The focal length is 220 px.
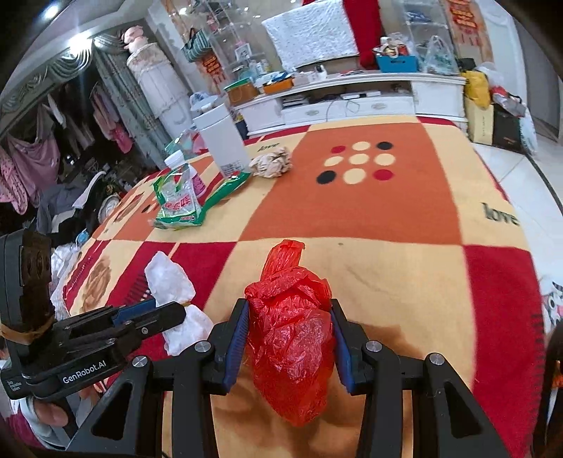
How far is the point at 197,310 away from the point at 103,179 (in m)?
1.604

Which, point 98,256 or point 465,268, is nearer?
point 465,268

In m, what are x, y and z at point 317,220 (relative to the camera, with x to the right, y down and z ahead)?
(0.039, -0.034, 0.243)

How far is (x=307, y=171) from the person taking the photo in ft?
1.069

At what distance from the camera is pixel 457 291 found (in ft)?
0.443

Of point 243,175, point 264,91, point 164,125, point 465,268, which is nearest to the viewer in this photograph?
point 465,268

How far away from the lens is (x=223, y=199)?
1.190 ft

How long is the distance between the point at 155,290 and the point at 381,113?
68.21 inches

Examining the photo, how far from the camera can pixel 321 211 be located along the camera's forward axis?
0.825 feet

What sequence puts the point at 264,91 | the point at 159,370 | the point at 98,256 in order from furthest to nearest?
the point at 264,91 > the point at 98,256 > the point at 159,370

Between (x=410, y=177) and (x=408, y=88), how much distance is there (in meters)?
1.596

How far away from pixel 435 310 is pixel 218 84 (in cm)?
261.1

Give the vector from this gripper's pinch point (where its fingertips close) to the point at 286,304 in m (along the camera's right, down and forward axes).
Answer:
(0.000, -0.011, -0.027)

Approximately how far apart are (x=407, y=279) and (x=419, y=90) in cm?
161.4

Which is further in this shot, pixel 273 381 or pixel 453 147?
pixel 453 147

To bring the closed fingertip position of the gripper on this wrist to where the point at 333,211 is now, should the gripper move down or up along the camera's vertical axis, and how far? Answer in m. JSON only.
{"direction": "up", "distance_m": 0.081}

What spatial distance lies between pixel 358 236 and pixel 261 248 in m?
0.108

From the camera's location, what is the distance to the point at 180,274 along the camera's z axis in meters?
0.165

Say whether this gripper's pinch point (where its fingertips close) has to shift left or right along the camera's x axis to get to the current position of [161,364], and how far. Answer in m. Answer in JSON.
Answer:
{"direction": "left", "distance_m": 0.049}

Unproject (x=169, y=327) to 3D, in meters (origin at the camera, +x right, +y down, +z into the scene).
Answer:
(-0.088, 0.059, 0.143)

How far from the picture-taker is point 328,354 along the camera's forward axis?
0.087m

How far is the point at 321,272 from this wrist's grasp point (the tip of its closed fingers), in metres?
0.079

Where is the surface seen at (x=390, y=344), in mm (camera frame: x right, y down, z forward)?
(79, 69, 136)

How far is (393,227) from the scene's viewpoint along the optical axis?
0.200 m

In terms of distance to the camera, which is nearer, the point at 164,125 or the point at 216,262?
the point at 216,262

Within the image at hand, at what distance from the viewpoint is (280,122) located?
1656 mm

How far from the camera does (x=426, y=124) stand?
12.66 inches
